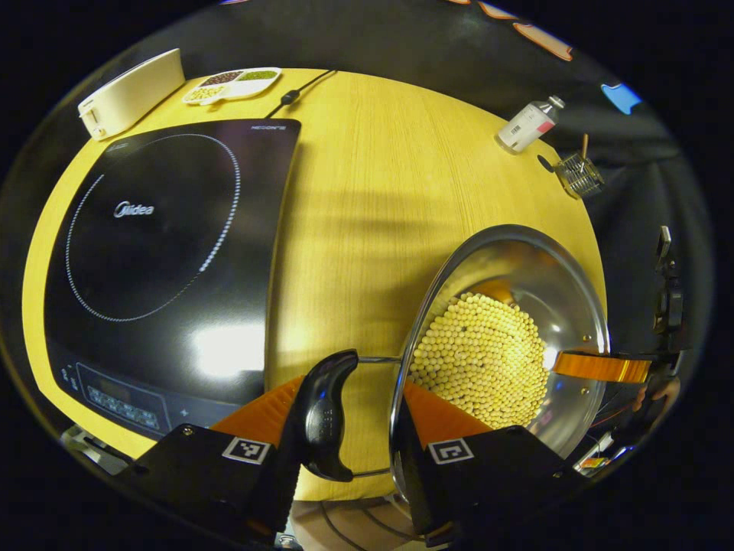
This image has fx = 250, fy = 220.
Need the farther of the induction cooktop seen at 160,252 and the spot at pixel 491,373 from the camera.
the spot at pixel 491,373
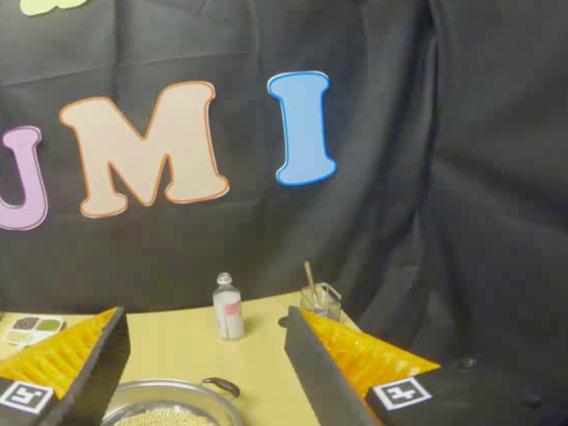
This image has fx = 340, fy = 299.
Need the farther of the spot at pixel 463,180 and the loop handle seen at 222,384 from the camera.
the spot at pixel 463,180
